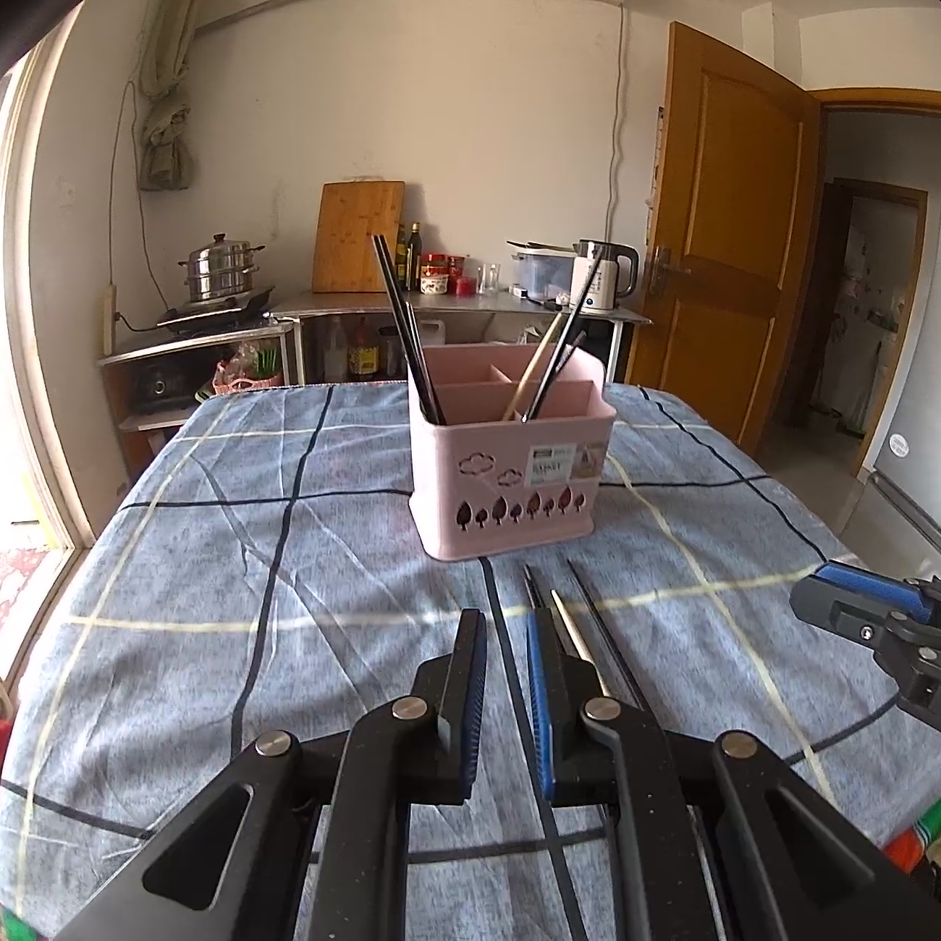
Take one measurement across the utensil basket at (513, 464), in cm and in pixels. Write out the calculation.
True span ≈ 17.3 cm
Edge pixels: (511, 344), (513, 548)
Span in the image = √((513 − 511)² + (548 − 344)²) = 204 px
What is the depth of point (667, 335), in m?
1.48
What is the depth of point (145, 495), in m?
0.35
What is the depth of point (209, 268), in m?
1.02
